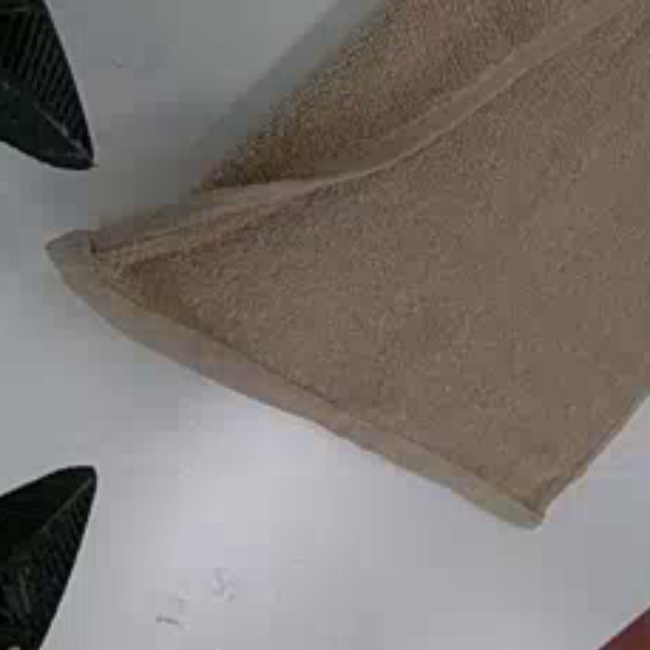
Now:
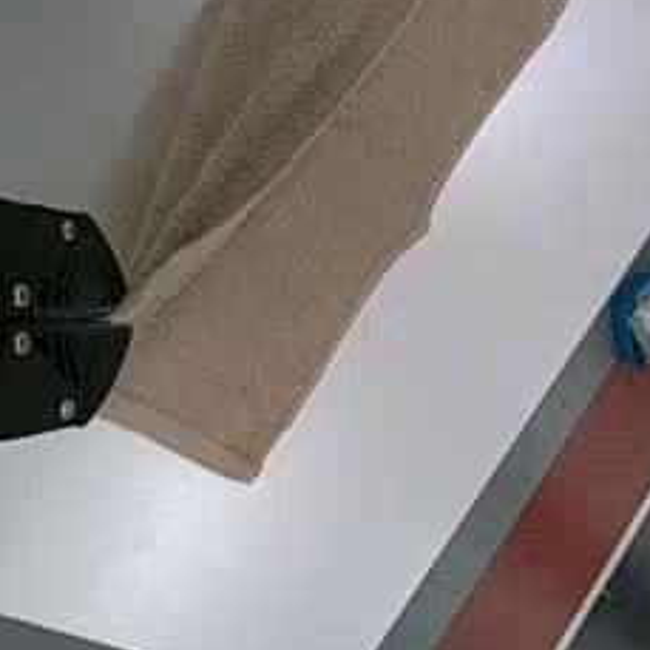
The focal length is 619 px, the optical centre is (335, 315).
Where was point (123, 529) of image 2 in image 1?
out of view
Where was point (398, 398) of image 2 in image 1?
[447, 627]
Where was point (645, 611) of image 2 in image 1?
out of view
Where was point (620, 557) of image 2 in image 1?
out of view
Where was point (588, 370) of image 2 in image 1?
out of view
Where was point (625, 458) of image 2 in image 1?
out of view
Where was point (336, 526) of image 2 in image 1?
out of view
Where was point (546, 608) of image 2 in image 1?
out of view
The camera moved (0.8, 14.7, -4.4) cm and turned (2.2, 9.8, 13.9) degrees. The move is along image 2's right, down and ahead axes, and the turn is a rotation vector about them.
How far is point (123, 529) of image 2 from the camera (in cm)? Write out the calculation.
Match in image 1: out of view, so can't triangulate
Depth ≈ 36.0 cm
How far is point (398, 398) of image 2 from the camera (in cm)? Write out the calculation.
Match in image 1: (447, 627)
Lens distortion: small
Without the rotation = (447, 627) rotated by (-2.2, -9.8, -13.9) degrees = (416, 625)
Disparity in y = 625 - 398 = 227 px
Pixels from centre = 625 - 315 = 310 px
Depth = (focal length · move down - pixels from centre · move ahead) / disparity = (619 · 14.7 - 310 · (-4.4)) / 227 = (9099.3 - (-1364)) / 227 = 10463.3 / 227 = 46.1 cm
